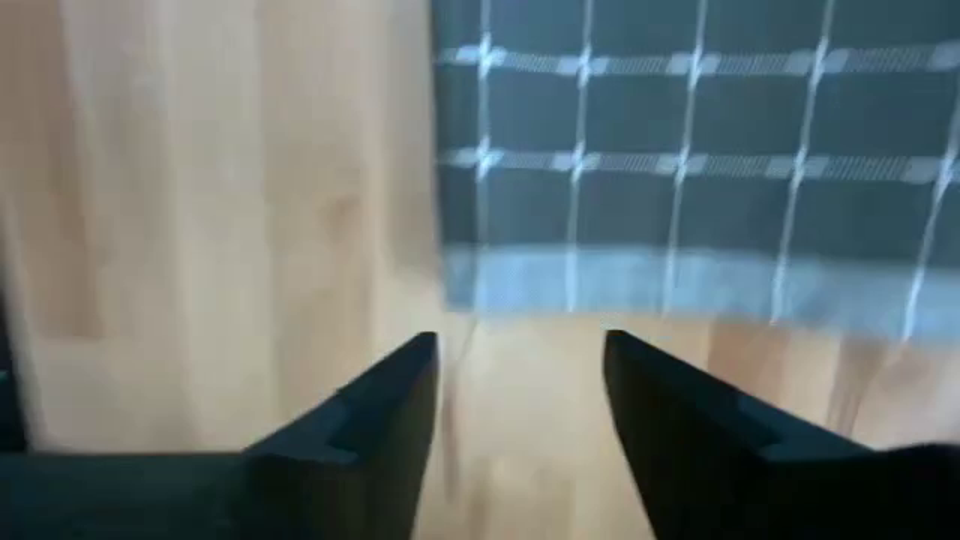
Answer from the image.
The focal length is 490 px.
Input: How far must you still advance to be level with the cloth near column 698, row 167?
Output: approx. 0.071 meters
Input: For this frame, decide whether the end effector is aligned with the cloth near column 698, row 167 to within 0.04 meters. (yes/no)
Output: no
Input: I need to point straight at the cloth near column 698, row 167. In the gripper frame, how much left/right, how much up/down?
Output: right: 0.063 meters, up: 0.031 meters
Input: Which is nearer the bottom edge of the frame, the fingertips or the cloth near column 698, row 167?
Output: the fingertips
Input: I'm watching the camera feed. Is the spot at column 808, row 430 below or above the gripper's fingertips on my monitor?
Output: below
